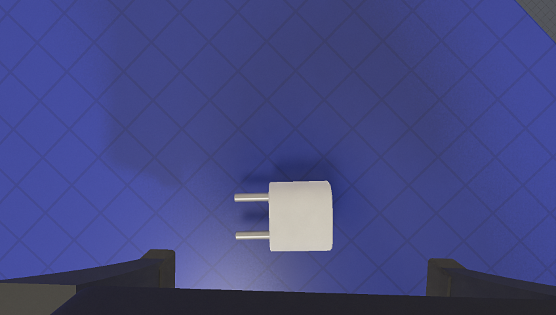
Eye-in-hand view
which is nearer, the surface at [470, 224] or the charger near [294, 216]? charger near [294, 216]
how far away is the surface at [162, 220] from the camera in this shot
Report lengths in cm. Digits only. 19.3
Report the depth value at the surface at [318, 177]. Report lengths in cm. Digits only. 19.1
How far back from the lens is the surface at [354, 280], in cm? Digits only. 19.4
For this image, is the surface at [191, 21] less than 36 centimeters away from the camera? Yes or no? yes
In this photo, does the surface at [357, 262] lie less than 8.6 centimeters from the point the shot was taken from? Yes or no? no
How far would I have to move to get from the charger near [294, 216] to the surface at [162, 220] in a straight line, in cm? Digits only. 7.5
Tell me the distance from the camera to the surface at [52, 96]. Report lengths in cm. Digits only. 19.0
